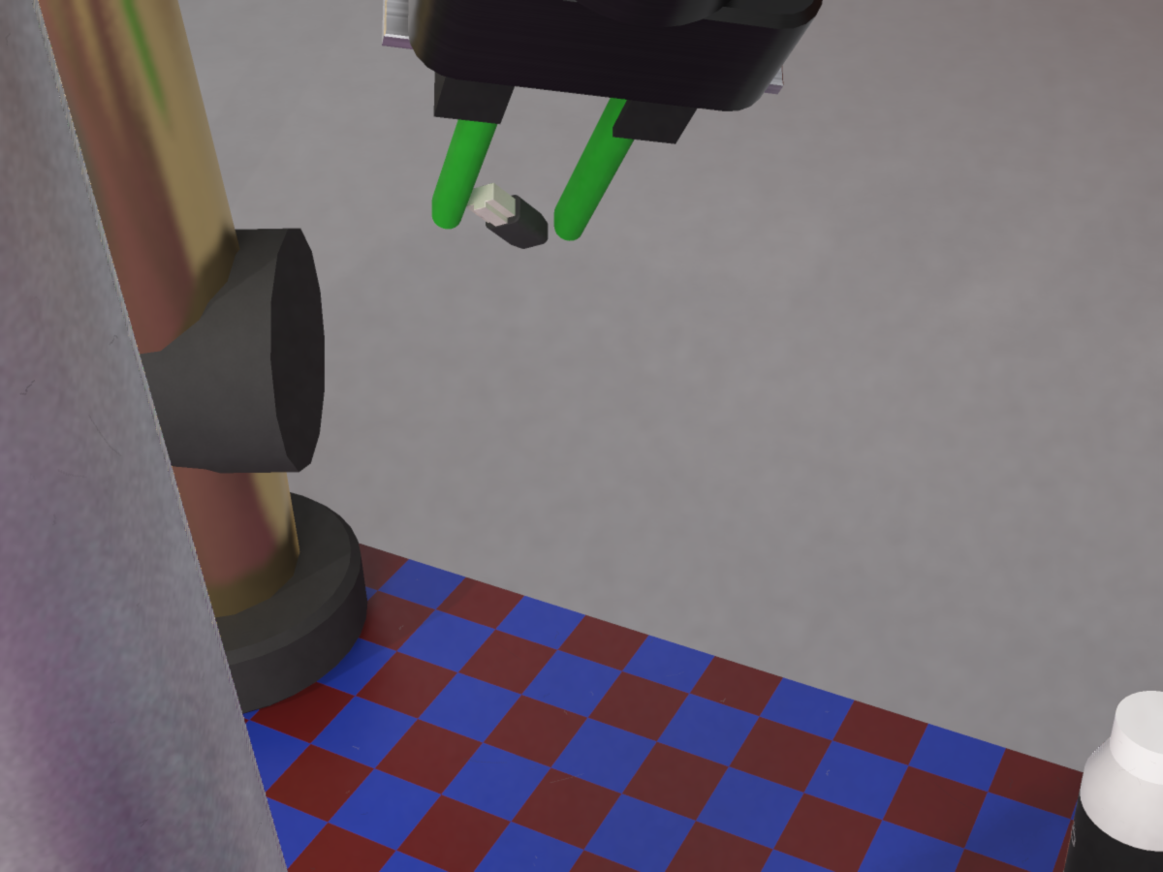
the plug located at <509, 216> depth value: 22 inches
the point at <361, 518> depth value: 77 inches
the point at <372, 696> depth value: 26 inches
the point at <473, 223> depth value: 106 inches
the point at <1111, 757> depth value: 20 inches
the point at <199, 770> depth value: 5 inches
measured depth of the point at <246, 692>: 25 inches
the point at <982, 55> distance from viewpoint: 131 inches
